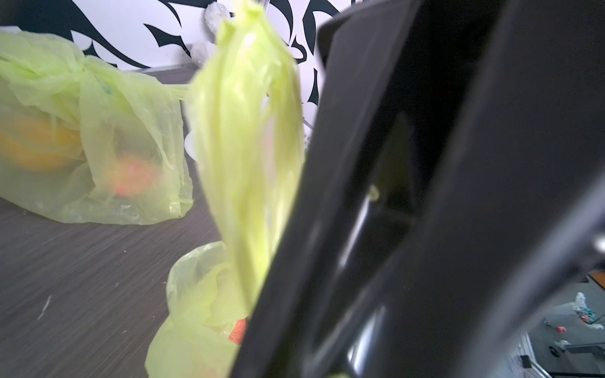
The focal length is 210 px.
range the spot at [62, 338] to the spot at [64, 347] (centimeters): 1.0
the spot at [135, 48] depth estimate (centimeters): 49.1
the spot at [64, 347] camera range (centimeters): 23.3
